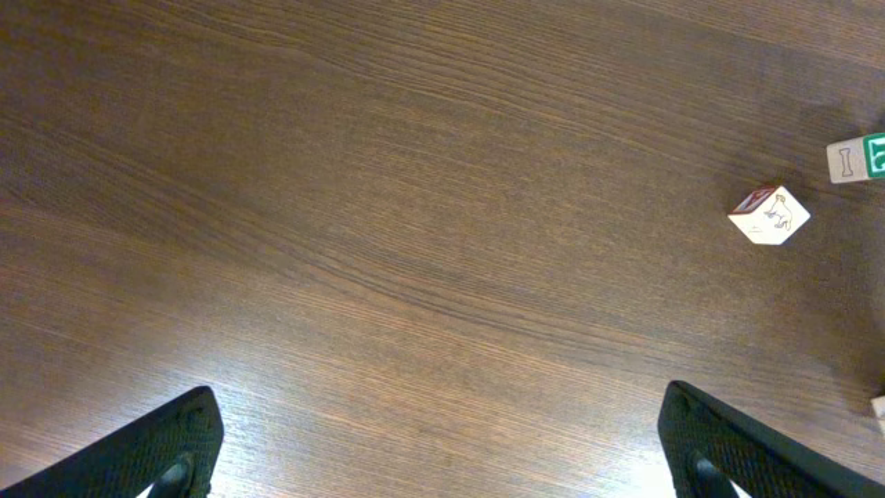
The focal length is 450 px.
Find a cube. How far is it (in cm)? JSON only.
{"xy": [769, 215], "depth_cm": 31.3}
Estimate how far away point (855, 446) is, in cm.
34.5
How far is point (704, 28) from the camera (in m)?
0.34
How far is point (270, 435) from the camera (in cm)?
36.6
